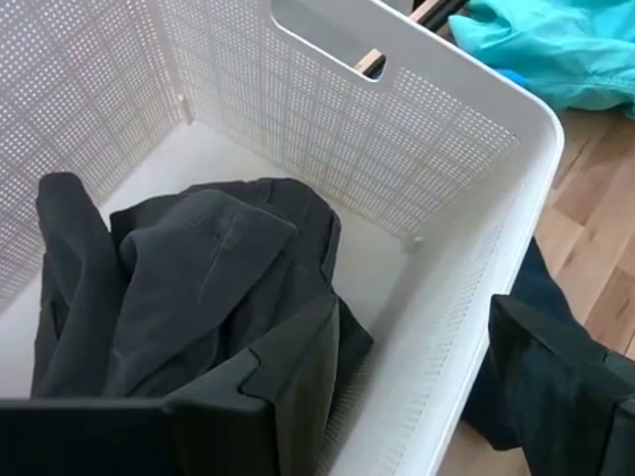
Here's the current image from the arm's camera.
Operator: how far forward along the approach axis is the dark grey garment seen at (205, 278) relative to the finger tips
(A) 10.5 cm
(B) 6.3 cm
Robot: (A)
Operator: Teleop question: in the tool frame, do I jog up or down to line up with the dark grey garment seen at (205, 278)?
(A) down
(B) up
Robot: (A)
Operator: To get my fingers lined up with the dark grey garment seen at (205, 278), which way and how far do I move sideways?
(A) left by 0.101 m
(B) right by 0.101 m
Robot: (A)
